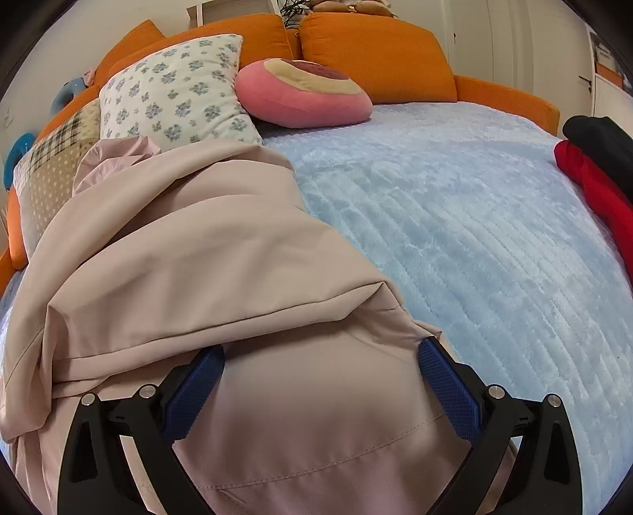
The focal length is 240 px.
closer to camera: the surface at (371, 197) or the surface at (491, 332)?
The surface at (491, 332).

how far apart the surface at (483, 325) and the surface at (371, 197)
Use inches.
5.6 in.

What is the depth value of the surface at (483, 325) in inches?
4.3 in.

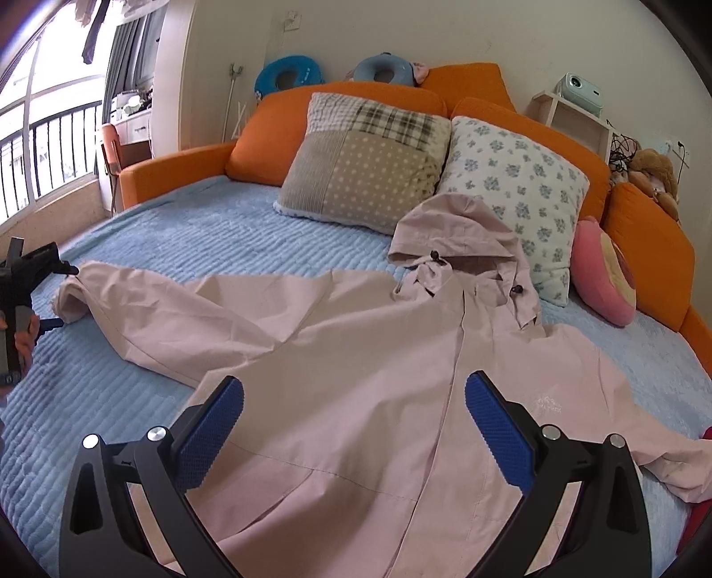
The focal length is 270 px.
closer to camera: the surface at (490, 190) or the surface at (160, 363)?
The surface at (160, 363).

how far apart the surface at (490, 190) and the surface at (425, 147)
Use inches.
7.4 in.

What is the depth value of the surface at (537, 104) in inches?
27.1 in.

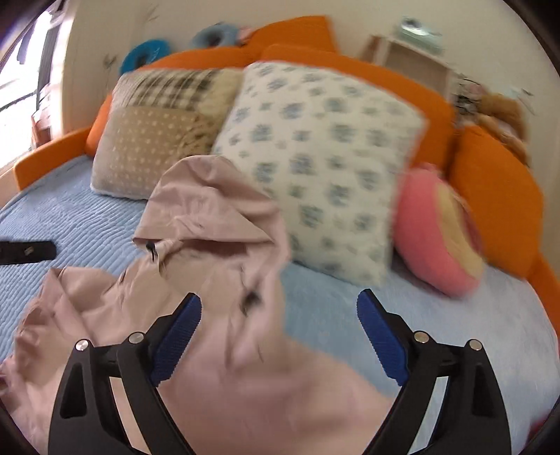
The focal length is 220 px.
closer to camera: the surface at (129, 158) or the surface at (433, 236)?
The surface at (433, 236).

how far apart the surface at (268, 240) and the surface at (344, 358)
Use inches.
7.5 in.

What is the depth value of the surface at (344, 358) in inches?
9.5 in.

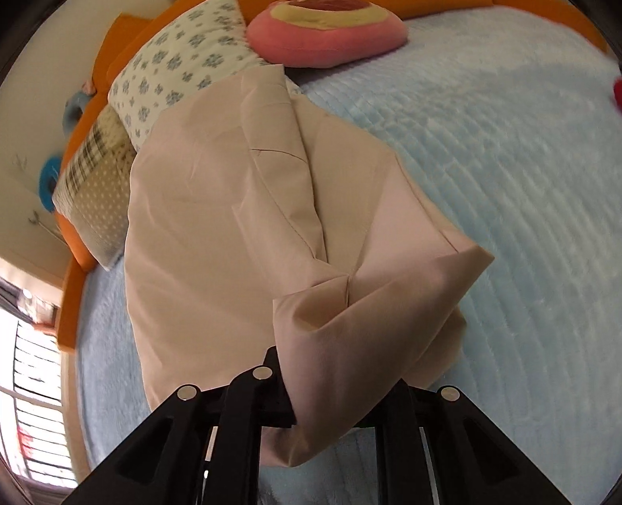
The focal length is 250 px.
closer to camera: the surface at (412, 97) or the surface at (491, 343)?
The surface at (491, 343).

how far apart the surface at (139, 398) and the surface at (162, 306)
Use inches.
13.1 in.

What is the depth value of the surface at (318, 415) in inches?
2.5 in.

